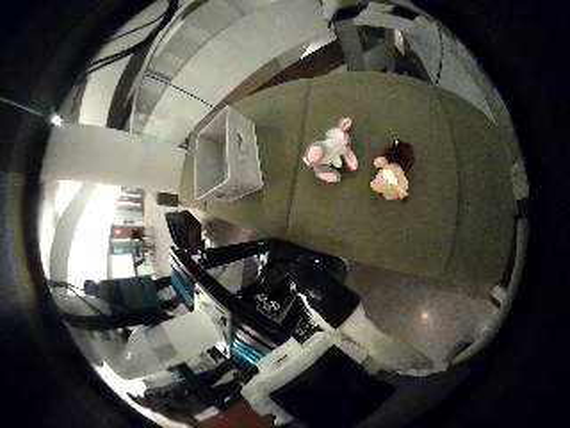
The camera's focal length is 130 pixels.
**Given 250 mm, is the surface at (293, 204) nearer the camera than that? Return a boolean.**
False

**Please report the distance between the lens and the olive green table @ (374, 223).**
331 mm

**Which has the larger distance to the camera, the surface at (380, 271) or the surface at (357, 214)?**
The surface at (380, 271)

